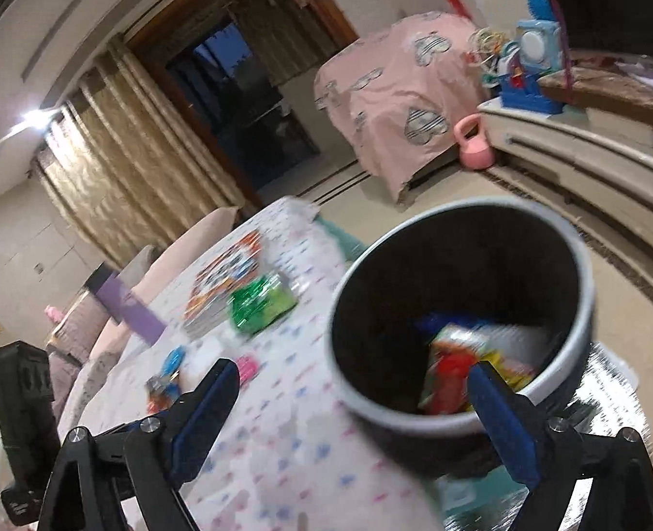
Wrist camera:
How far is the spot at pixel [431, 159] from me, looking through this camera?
126.5 cm

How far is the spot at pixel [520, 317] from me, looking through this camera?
25.2 cm

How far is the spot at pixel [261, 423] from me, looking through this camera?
22.7 cm

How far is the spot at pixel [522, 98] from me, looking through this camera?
74.4 cm

